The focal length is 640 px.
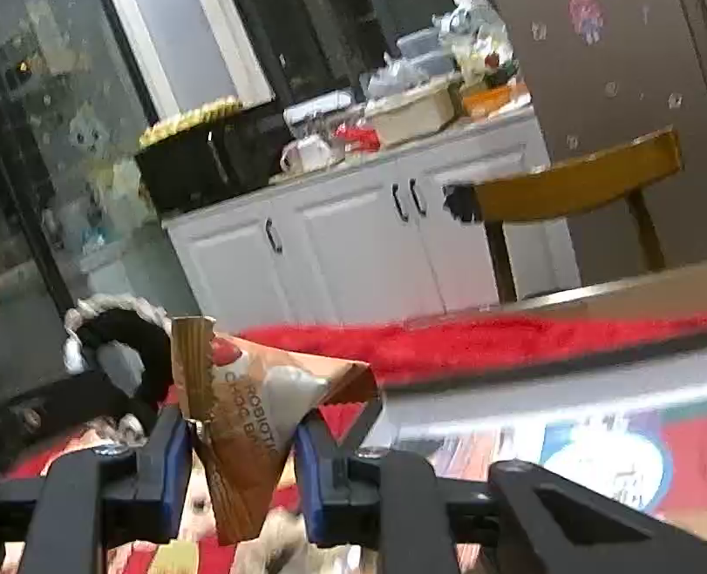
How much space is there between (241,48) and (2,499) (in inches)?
97.87

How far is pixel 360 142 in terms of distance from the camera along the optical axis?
6.725 ft

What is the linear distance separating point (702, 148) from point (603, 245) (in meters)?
0.32

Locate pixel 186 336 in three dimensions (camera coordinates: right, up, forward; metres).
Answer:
(-0.034, -0.010, 0.130)

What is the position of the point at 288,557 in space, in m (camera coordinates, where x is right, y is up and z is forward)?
(-0.030, -0.142, 0.320)

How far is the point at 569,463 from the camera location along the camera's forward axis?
352 millimetres

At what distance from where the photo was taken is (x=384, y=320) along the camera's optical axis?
2095 millimetres

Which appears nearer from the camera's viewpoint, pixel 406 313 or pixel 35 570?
pixel 35 570

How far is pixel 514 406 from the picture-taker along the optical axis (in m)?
0.42

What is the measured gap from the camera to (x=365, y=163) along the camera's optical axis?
1.92 m

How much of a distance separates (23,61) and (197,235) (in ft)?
2.89

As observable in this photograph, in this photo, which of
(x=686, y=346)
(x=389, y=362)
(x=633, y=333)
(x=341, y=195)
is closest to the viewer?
(x=686, y=346)

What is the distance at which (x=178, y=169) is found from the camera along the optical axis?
2165mm

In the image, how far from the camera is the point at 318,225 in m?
2.04

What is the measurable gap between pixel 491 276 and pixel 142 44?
1640mm

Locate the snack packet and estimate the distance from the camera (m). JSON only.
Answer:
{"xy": [261, 414], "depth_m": 0.127}

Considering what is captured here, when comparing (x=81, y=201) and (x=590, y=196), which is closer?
(x=590, y=196)

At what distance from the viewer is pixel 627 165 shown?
103.0 centimetres
